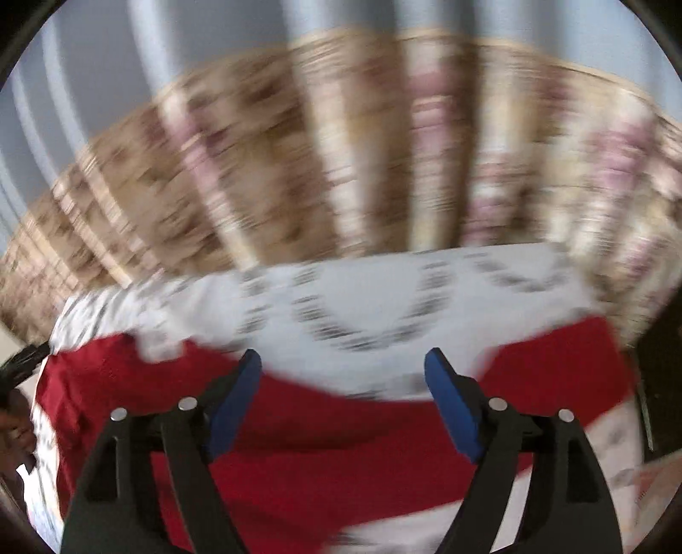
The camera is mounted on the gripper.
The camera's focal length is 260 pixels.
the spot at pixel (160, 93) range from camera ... 204 millimeters
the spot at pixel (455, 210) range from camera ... 366 millimeters
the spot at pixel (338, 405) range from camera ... 182 millimeters
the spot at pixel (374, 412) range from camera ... 173 millimeters
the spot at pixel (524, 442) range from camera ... 55 millimeters
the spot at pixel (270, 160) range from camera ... 352 millimeters
